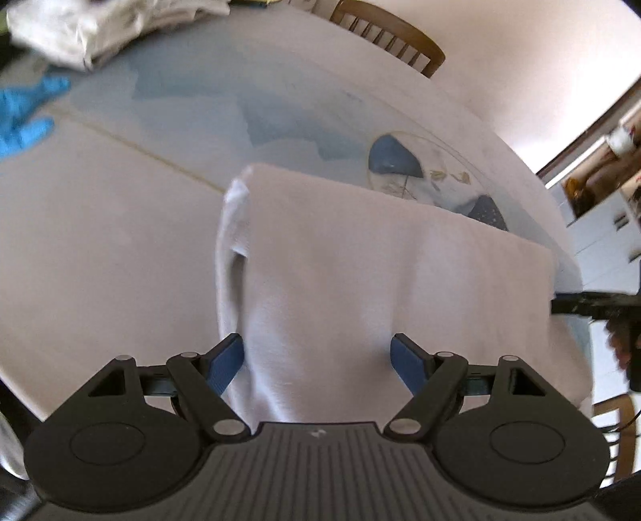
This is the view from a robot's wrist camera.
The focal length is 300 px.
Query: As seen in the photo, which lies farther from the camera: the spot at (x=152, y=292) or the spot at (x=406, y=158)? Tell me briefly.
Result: The spot at (x=406, y=158) is deeper.
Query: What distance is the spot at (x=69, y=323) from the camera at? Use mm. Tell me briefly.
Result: The camera is 123 millimetres from the spot at (x=69, y=323).
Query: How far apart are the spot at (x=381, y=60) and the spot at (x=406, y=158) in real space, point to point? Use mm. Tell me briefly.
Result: It comes to 304 millimetres.
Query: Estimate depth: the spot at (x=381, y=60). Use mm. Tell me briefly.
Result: The spot at (x=381, y=60) sits about 459 millimetres away.
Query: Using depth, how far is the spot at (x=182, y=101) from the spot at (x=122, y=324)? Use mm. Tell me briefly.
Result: About 200 millimetres, straight-line.
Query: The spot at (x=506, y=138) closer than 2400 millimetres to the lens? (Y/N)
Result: Y
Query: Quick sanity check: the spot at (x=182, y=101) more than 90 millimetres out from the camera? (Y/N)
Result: Y
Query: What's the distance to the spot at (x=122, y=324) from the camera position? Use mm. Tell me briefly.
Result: I'd estimate 137 millimetres.
